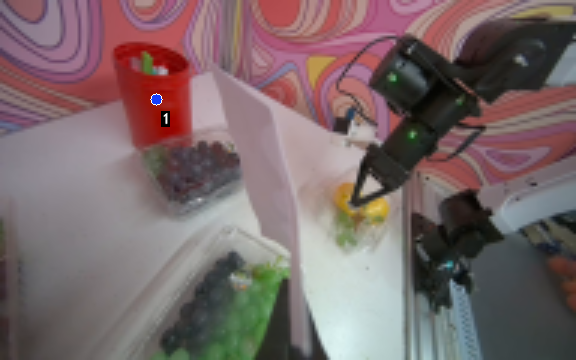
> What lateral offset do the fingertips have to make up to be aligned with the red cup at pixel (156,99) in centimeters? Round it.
left: 21 cm
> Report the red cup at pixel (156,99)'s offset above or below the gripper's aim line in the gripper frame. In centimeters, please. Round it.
up: 5 cm
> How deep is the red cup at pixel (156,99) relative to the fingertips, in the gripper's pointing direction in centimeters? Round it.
roughly 28 cm
